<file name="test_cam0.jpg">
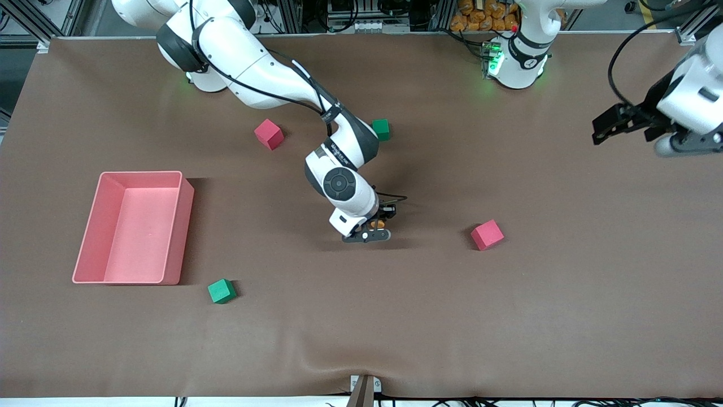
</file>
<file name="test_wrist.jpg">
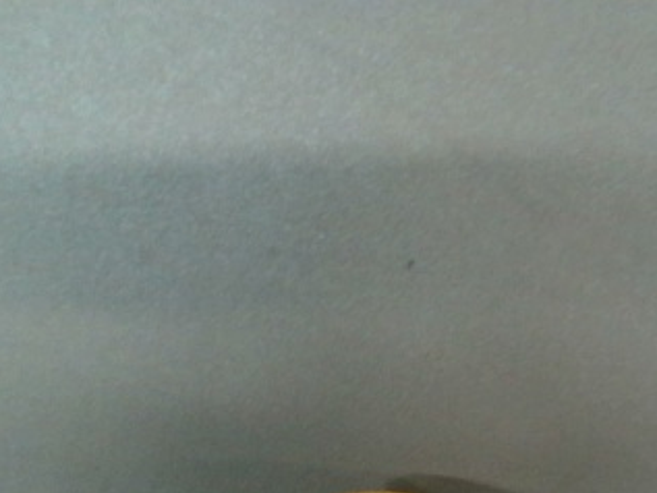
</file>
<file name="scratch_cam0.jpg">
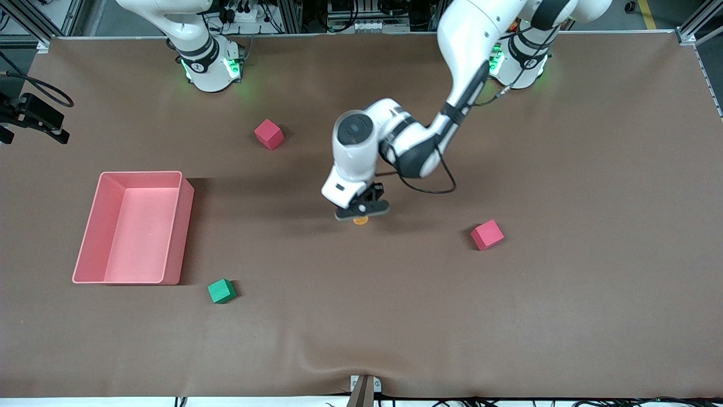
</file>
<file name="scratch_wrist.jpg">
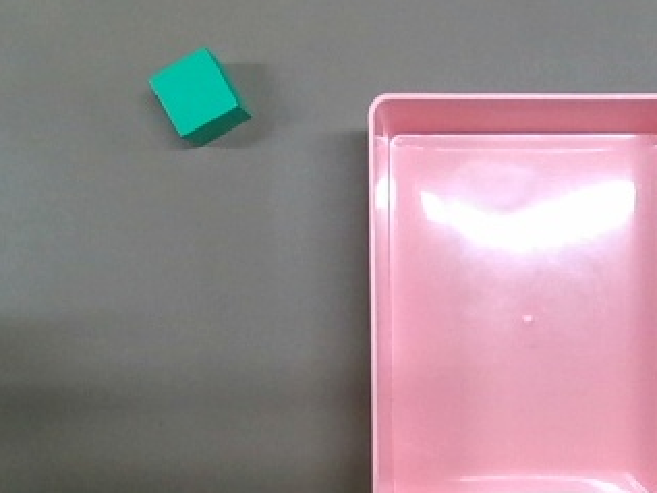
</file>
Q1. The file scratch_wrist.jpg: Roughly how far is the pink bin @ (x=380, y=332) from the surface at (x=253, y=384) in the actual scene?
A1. 12.9 cm

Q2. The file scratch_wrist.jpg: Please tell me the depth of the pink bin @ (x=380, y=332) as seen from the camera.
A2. 58.7 cm

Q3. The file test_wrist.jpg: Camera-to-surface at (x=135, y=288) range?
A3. 16.6 cm

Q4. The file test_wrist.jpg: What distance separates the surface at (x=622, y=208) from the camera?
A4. 13.2 cm

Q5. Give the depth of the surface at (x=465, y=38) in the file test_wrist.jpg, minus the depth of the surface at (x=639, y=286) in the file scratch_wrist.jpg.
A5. -48.2 cm

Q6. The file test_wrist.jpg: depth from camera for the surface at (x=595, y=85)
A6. 13.1 cm

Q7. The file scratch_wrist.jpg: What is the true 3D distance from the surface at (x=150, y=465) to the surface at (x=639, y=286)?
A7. 42.3 cm

